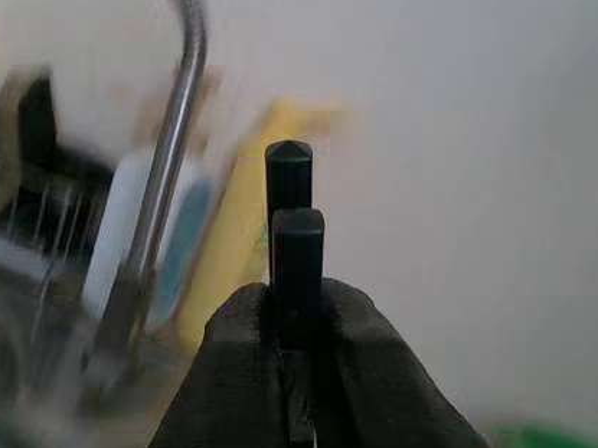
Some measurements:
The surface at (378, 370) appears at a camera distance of 7.1 centimeters.
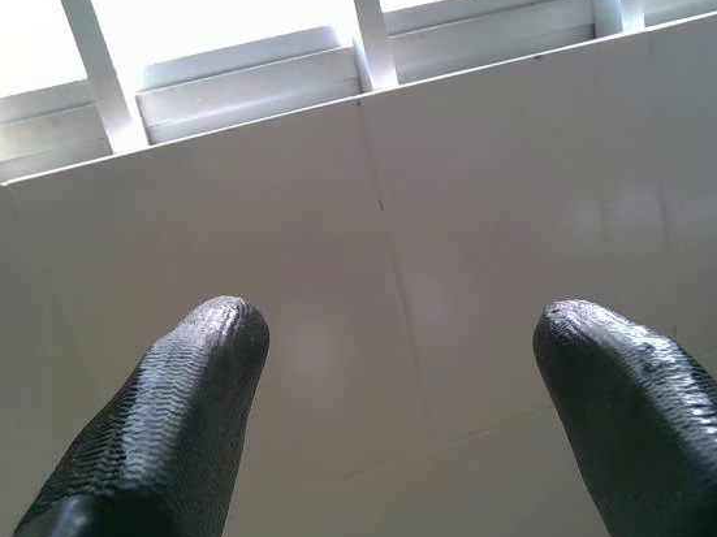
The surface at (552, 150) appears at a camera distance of 32.7 centimeters.
